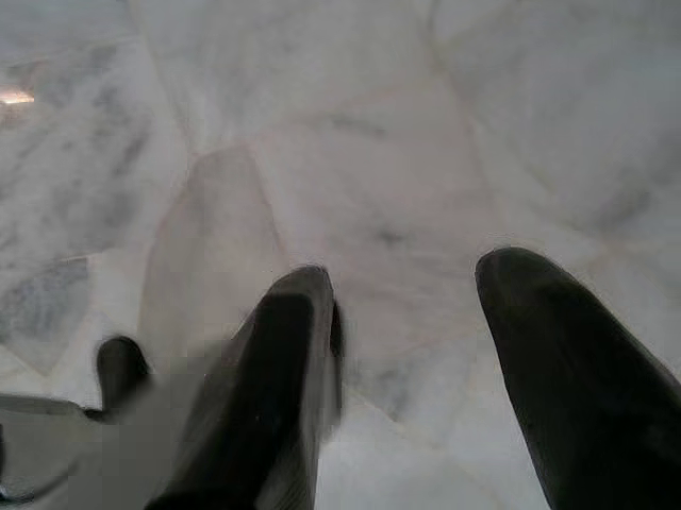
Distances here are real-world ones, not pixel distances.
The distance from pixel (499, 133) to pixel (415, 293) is 27.0 cm.
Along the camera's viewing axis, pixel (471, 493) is 62.4 cm out.
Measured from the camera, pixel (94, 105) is 65.9 cm away.
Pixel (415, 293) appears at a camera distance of 63.3 cm.
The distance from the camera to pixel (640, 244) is 63.0 cm.
